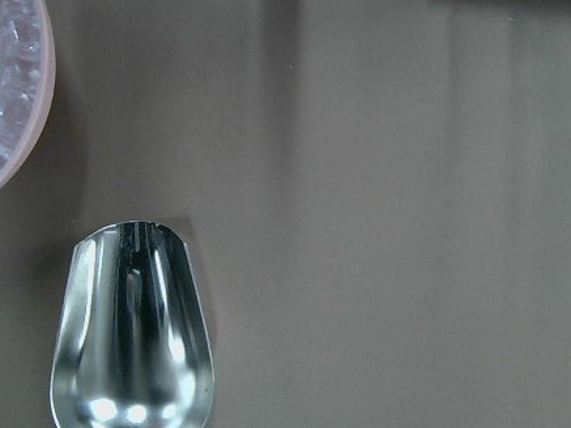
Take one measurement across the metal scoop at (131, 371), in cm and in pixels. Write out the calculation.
True size ≈ 9.5 cm
Edge pixels: (52, 371), (212, 371)
Apparent size = 212 - 52 = 160 px
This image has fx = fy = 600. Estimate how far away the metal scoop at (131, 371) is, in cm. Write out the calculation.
Distance = focal length · true size / apparent size = 600 · 9.5 / 160 = 35.6 cm
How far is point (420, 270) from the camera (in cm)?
40.4
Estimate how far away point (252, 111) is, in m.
0.391
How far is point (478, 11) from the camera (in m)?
0.395
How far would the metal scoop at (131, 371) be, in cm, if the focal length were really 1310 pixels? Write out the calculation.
Distance = focal length · true size / apparent size = 1310 · 9.5 / 160 = 77.8 cm
